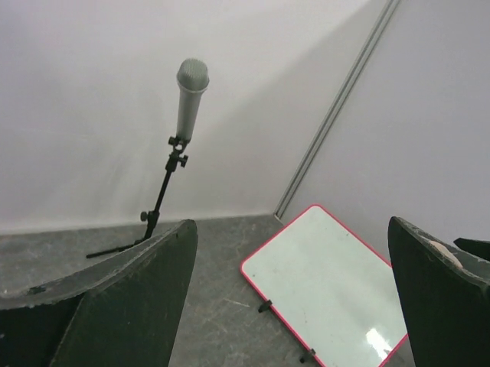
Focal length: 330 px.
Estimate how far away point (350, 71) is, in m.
1.07
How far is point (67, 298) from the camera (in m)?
0.07
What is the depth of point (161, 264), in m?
0.11
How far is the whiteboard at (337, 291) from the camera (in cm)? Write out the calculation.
True size: about 29.6 cm
Edge pixels: (292, 331), (378, 256)
Apparent size = sqrt((378 - 292)^2 + (331 - 256)^2) = 114 px
Distance = focal length * true size / apparent size = 330 * 29.6 / 114 = 85.7 cm
